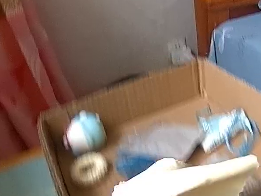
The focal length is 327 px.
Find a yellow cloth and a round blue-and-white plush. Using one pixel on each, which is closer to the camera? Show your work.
Yellow cloth: pixel (185, 181), depth ≈ 14.3 cm
Round blue-and-white plush: pixel (86, 136), depth ≈ 40.9 cm
Compare the depths: 14.3 < 40.9
Closer to the camera: yellow cloth
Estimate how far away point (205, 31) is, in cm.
117.7
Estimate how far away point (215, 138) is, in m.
0.386
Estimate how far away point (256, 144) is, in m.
0.382
